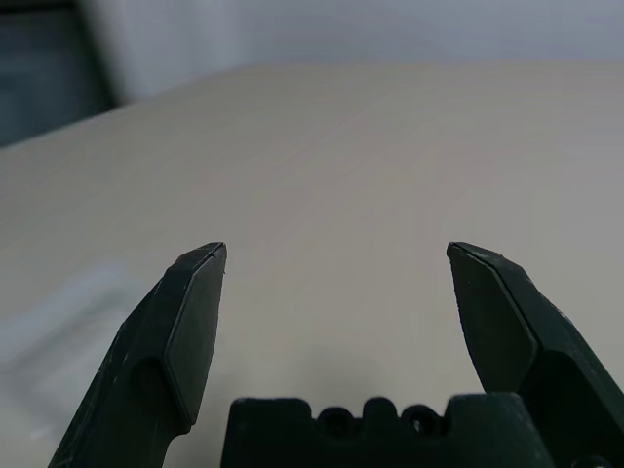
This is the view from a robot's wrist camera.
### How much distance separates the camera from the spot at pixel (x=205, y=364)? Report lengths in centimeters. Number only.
10.3

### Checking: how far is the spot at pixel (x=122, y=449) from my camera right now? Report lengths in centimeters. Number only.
6.8

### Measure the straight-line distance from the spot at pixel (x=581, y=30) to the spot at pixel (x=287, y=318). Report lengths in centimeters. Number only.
94.2

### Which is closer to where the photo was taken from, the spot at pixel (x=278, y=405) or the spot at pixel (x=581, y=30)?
spot at pixel (x=278, y=405)

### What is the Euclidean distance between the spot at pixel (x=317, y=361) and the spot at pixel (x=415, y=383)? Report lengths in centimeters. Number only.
6.1

